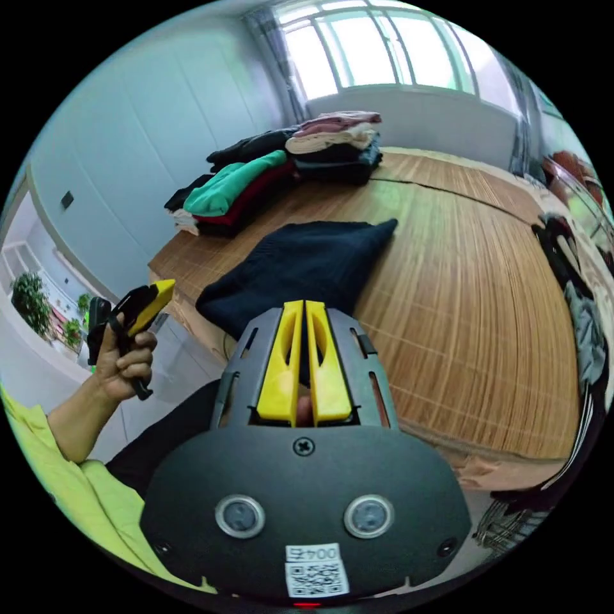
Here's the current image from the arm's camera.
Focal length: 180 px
i need the depth for point <186, 358>
In centimetres, please. Roughly is fine. Format: JSON
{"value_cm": 105}
Point <325, 220> further away than point <182, 193>? Format: JSON
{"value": false}
Quick one: depth of point <399, 405> in centimetres? Roughly is fine. Format: JSON
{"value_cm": 18}
Which one is more in the foreground, point <376, 295> or point <396, 166>? Format: JSON
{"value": "point <376, 295>"}
Estimate the distance from the camera to point <280, 226>. In centimetres, please. Roughly is fine. Format: JSON
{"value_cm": 47}
